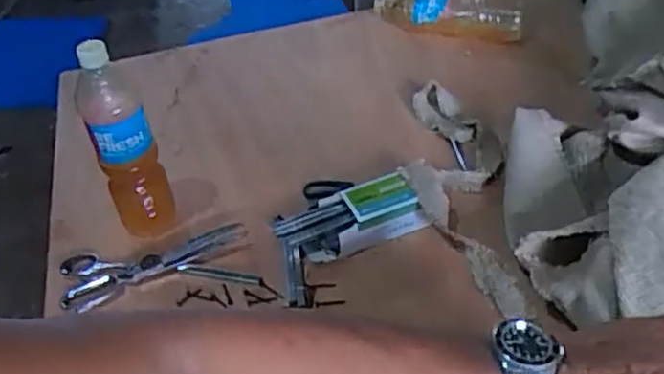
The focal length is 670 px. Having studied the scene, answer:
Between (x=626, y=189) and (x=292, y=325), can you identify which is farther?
(x=626, y=189)

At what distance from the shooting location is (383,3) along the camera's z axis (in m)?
1.227

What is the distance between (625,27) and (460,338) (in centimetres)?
71.5

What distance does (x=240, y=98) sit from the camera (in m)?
1.172

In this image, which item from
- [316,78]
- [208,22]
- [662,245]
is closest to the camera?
[662,245]

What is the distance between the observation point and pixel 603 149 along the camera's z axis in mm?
890

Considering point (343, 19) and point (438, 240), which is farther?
point (343, 19)

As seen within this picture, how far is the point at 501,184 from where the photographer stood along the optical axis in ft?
3.049

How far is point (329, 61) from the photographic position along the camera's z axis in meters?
1.206

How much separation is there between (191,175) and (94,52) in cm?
29.8

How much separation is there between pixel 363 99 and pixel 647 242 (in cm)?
54.8

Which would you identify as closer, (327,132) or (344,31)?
(327,132)

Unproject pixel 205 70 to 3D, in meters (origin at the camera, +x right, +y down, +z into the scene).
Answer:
(-0.234, -0.216, 1.230)

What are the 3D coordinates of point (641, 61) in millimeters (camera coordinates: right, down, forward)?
(395, -160, 862)

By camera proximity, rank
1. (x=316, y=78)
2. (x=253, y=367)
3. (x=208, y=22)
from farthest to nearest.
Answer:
(x=208, y=22) → (x=316, y=78) → (x=253, y=367)

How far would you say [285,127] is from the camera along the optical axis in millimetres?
1105

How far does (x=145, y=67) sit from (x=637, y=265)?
0.886 metres

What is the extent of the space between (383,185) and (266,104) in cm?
37.4

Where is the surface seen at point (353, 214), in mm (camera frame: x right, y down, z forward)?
(27, 35, 847)

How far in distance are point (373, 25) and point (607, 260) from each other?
0.662 meters

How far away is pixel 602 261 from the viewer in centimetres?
70.5

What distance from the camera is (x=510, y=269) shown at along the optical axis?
0.808 metres

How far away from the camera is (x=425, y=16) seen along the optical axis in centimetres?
119.1
